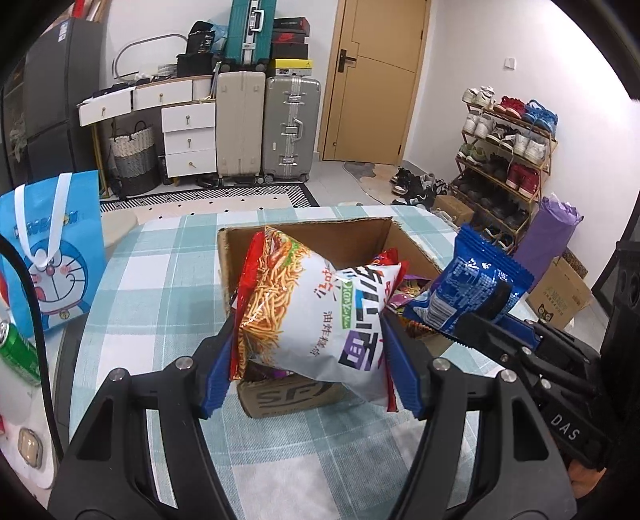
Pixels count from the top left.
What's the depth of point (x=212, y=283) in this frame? ~311 mm
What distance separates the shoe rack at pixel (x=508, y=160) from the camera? ~1168 mm
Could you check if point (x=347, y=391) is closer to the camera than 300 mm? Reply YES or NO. YES
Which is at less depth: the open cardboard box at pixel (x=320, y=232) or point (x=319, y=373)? point (x=319, y=373)
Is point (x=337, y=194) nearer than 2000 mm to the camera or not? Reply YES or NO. YES
